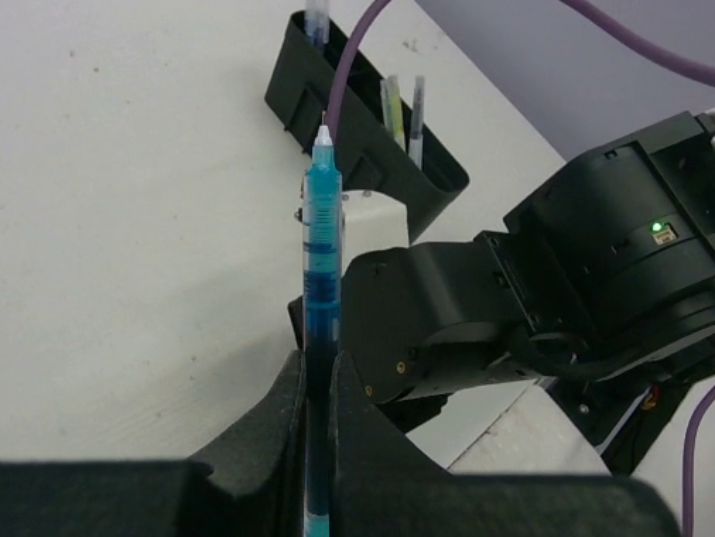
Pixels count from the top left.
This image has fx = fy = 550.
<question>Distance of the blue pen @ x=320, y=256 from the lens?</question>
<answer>approx. 13.6 cm</answer>
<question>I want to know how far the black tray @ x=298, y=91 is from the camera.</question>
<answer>approx. 56.1 cm</answer>
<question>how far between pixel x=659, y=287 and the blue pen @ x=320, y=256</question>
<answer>approx. 13.4 cm</answer>
